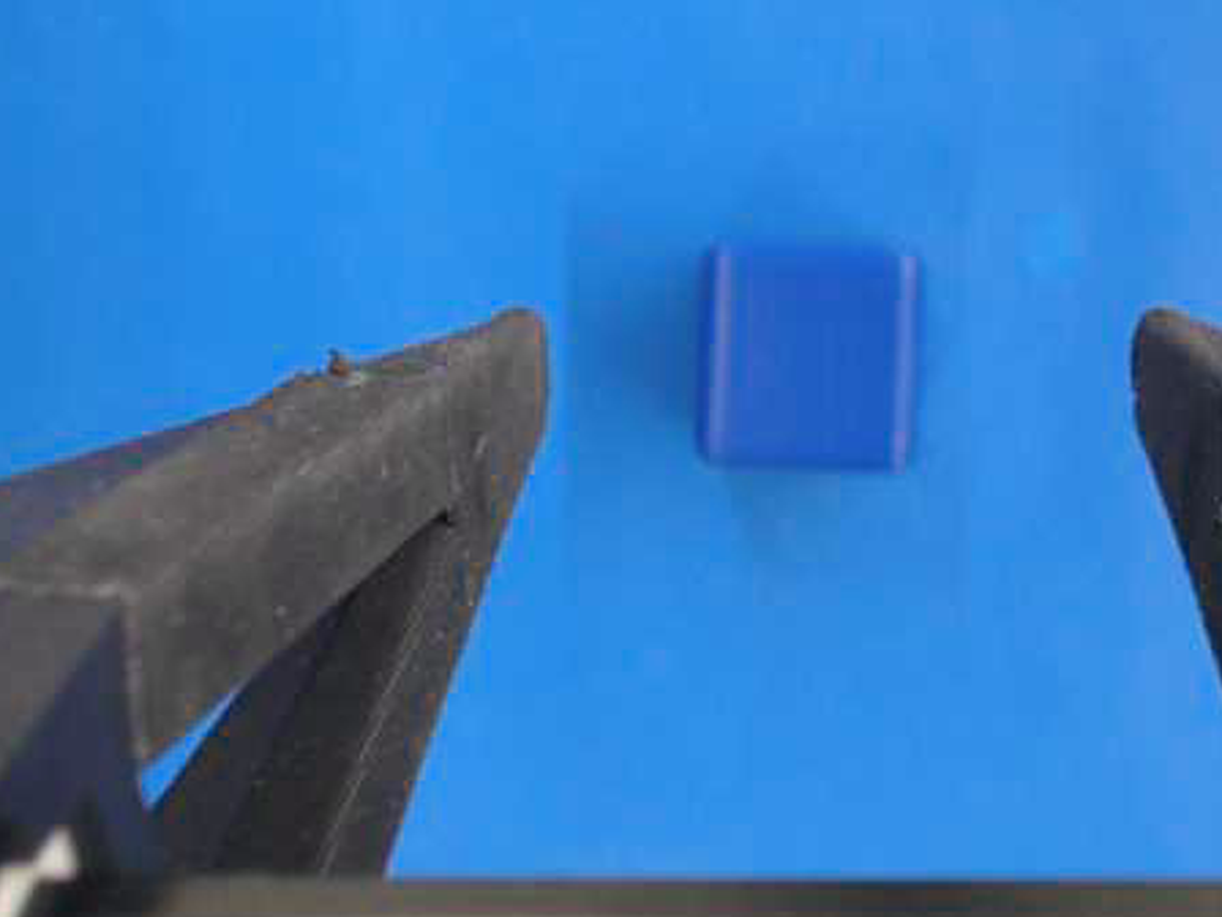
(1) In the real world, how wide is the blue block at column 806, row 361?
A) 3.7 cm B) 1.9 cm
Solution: A)
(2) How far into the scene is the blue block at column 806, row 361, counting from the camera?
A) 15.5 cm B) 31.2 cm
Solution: B)
